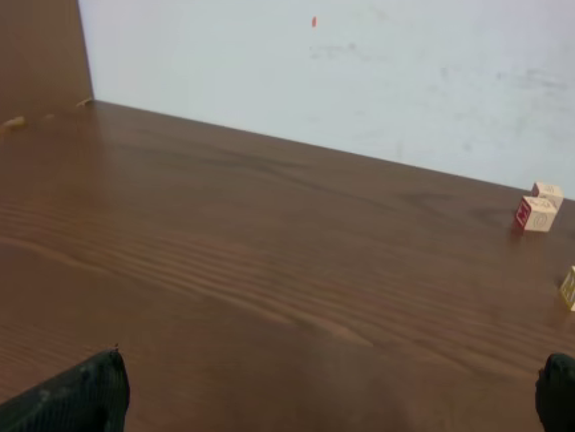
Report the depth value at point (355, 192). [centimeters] From the viewpoint of this photo, point (355, 192) is 52.8 centimeters away.
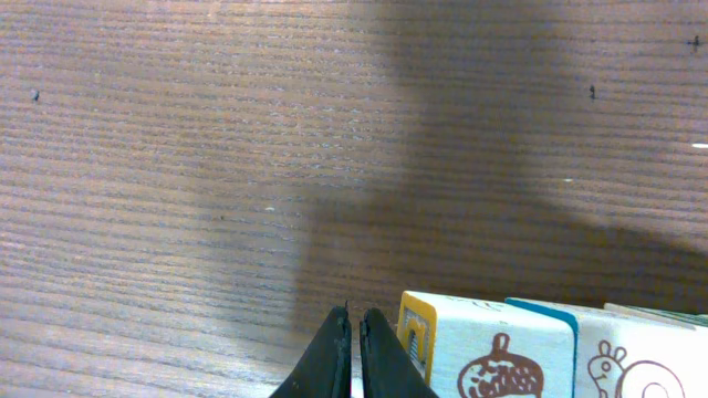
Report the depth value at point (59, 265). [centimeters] From the viewpoint of this photo, point (59, 265) is 12.9 centimeters away.
